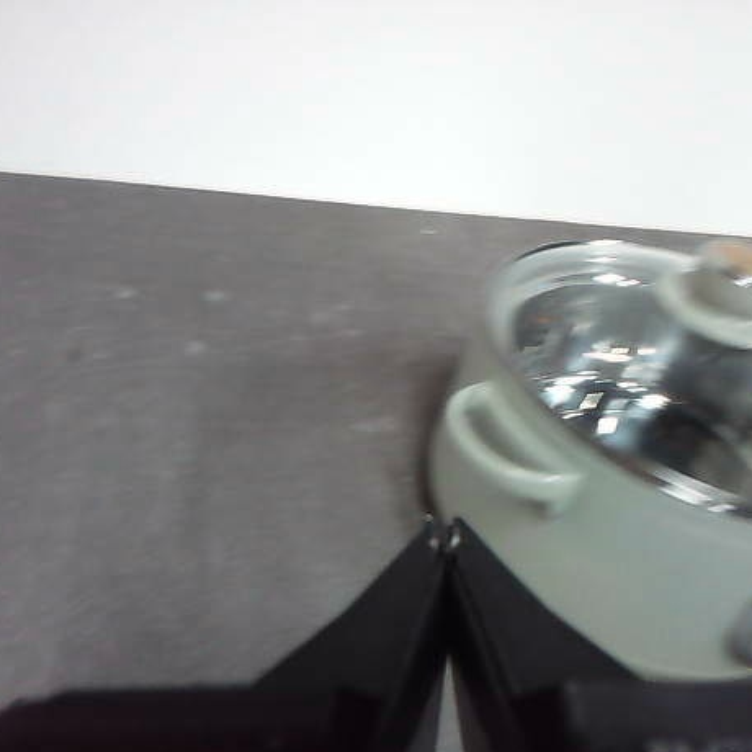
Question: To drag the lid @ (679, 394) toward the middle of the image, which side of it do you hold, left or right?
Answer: left

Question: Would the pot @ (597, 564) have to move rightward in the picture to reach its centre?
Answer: no

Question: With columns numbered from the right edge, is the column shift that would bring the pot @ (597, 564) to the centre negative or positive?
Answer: positive

